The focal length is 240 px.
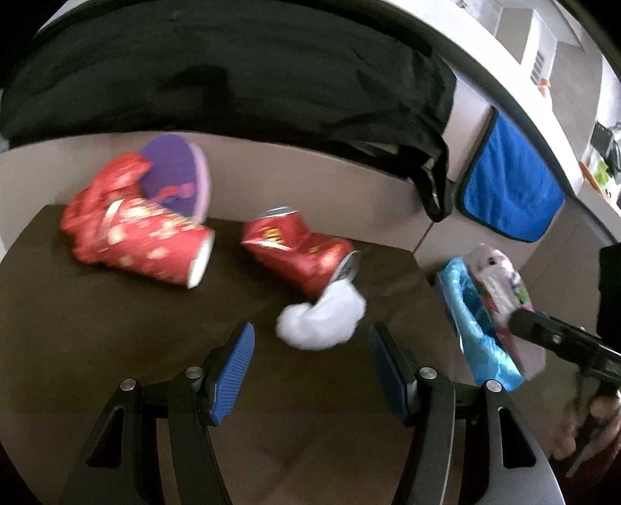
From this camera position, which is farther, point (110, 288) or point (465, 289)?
point (465, 289)

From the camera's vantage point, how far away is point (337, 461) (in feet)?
0.388

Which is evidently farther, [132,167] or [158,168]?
[158,168]

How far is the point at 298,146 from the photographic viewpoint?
0.769ft

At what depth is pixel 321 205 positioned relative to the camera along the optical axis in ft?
0.929

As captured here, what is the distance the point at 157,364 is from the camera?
130 mm

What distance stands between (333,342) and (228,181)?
199 mm

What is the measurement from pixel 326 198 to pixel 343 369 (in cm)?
19.1

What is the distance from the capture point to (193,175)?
0.192 m

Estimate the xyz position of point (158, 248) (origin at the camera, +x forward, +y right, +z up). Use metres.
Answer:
(0.148, -0.111, 0.010)

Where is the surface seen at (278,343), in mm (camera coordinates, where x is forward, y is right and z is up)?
(176, -26, -63)

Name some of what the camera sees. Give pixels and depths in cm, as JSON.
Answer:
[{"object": "white crumpled tissue", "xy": [321, 318], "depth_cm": 17.0}, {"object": "crushed red can", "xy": [302, 252], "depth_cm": 20.0}, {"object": "red paper cup", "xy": [139, 232], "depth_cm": 14.1}]

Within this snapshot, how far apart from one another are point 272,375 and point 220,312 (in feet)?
0.214

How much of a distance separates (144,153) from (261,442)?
10.31 inches

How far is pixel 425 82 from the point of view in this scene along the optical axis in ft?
0.575

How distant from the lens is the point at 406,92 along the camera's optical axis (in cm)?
18.4

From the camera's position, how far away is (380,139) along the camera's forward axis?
0.225m

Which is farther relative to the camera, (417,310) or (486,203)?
(486,203)
